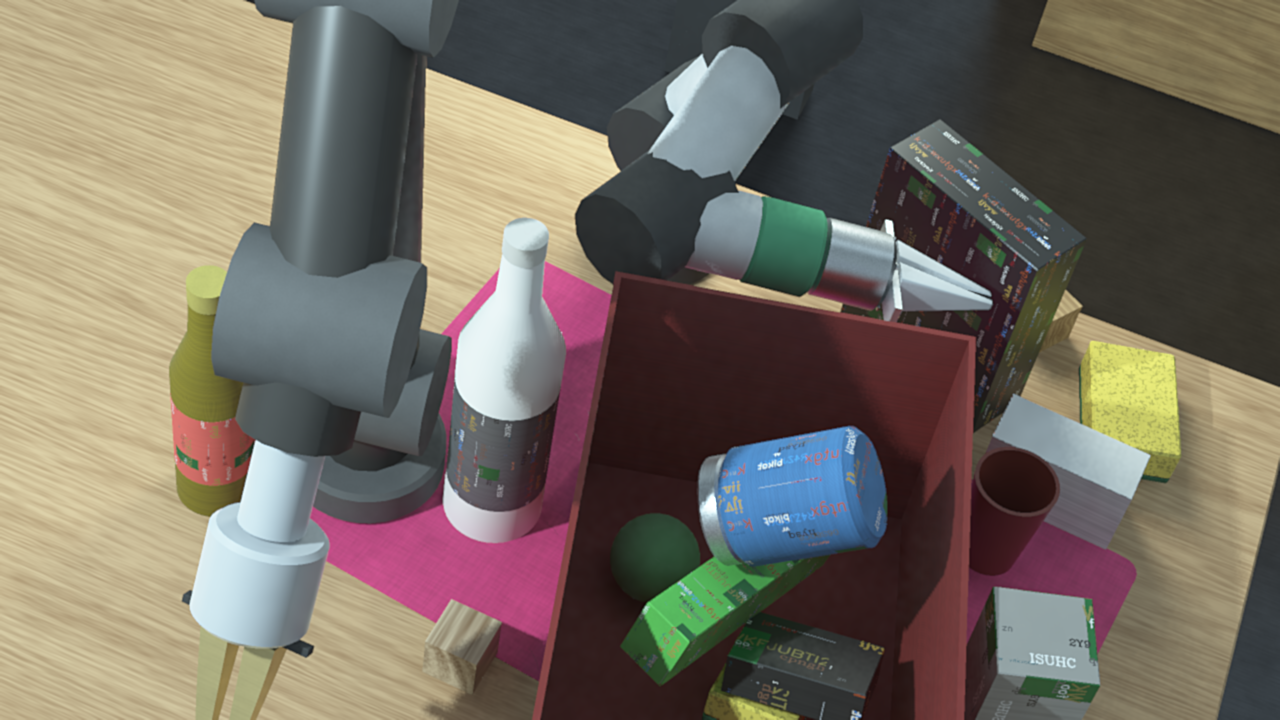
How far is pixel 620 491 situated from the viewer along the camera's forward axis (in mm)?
1645

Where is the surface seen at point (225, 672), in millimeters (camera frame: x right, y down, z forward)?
(-255, 192, 1301)

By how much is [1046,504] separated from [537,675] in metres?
0.406

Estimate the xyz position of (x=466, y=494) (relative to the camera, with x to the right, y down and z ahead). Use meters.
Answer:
(-0.129, 0.100, 1.566)

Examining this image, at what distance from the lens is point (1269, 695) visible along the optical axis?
2614mm

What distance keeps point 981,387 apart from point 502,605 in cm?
42.8

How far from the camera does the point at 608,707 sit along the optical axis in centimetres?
151.8

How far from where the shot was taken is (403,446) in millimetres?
1537

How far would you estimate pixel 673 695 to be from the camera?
60.31 inches

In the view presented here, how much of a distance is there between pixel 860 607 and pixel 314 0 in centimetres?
68.2

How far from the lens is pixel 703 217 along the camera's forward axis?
1.524 meters

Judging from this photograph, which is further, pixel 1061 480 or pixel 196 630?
pixel 1061 480

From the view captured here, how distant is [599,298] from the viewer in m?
1.776

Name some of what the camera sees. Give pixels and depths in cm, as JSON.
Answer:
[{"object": "sponge", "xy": [1133, 402], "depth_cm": 172.9}]

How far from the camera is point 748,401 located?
1.579 m

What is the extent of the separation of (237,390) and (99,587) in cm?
18.6

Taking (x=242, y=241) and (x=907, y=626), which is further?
(x=907, y=626)
